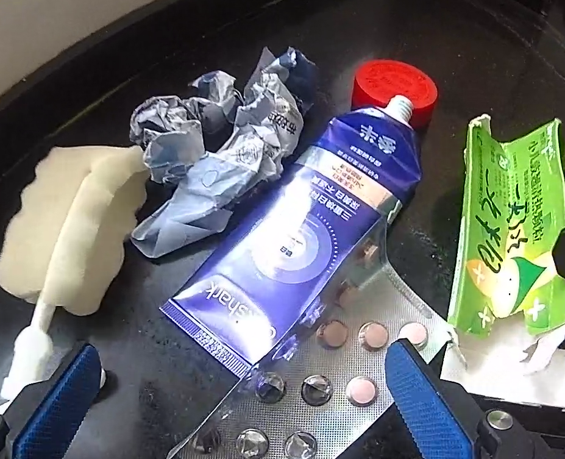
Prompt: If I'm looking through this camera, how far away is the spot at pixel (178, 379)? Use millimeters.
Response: 127 millimeters

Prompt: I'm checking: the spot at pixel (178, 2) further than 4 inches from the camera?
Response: yes

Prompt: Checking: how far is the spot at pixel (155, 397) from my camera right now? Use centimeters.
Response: 12.3 centimeters

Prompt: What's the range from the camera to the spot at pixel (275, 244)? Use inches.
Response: 5.8 inches

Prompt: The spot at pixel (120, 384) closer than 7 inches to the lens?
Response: yes

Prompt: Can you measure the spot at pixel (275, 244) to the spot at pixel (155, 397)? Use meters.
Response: 0.074 meters

